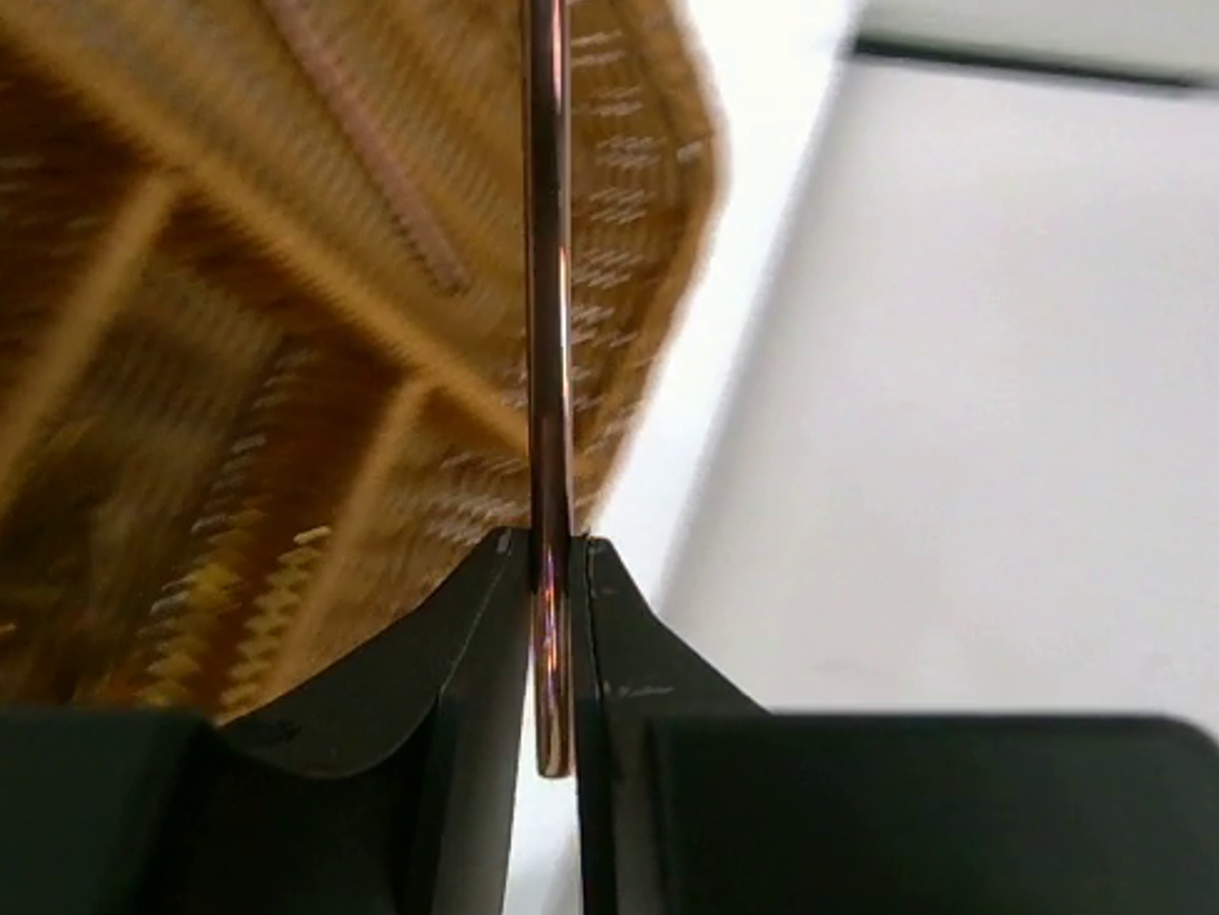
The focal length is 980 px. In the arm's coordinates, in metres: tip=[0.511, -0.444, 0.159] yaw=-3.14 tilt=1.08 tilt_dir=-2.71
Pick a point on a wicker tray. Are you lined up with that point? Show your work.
Wicker tray: pixel (245, 300)
Where the gripper would land if lowered straight down: (52, 379)
Gap right in the image: about 0.046 m
Gap up in the image: about 0.004 m
Image right, in the arm's axes = (cos(yaw), sin(yaw)) = (cos(-3.14), sin(-3.14)) = (-1.000, -0.002)
Image up, in the arm's axes = (-sin(yaw), cos(yaw)) = (0.002, -1.000)
Move = gap right * image right + gap up * image up = 0.046 * (-1.000, -0.002) + 0.004 * (0.002, -1.000) = (-0.046, -0.004) m
Goal = tip + move = (0.511, -0.444) + (-0.046, -0.004) = (0.465, -0.448) m
Distance to move = sqrt((-0.046)^2 + (-0.004)^2) = 0.046 m
Lined up (within 0.02 m)? 0.046 >= 0.02, so no
